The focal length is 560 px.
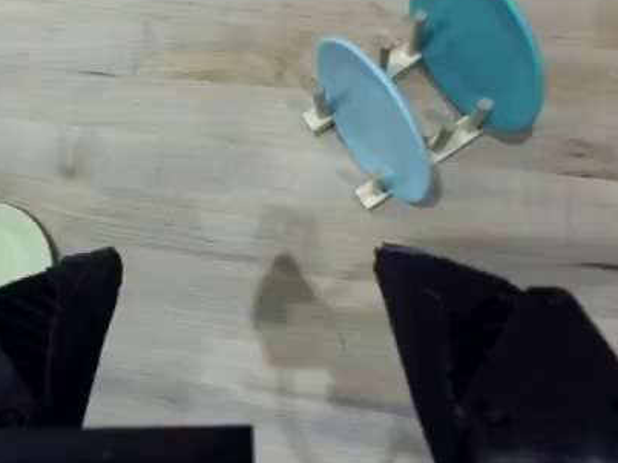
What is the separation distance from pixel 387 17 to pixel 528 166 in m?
0.148

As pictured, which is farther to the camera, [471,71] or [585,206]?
[585,206]

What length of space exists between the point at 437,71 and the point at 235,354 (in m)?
0.249

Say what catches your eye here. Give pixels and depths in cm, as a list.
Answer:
- round teal plate [477,46]: 34.8 cm
- round light blue plate [374,115]: 34.1 cm

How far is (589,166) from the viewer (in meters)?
0.406

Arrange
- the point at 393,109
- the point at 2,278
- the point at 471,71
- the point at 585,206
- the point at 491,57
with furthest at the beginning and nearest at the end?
1. the point at 2,278
2. the point at 585,206
3. the point at 471,71
4. the point at 491,57
5. the point at 393,109

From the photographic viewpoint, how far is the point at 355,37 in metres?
0.424

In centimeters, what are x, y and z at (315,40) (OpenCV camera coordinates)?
(0.4, -14.5, 42.7)

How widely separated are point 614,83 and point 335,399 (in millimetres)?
292

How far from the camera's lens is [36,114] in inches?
17.36

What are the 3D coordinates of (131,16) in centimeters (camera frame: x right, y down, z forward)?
(-14.5, -17.6, 44.0)

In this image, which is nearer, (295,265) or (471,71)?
(471,71)

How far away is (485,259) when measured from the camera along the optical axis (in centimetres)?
40.7

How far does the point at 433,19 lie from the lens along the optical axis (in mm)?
366

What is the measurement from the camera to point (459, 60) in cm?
37.3

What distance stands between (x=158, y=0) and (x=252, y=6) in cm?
7.8

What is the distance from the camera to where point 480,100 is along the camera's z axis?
0.346 meters

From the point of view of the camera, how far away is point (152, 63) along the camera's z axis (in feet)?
1.429
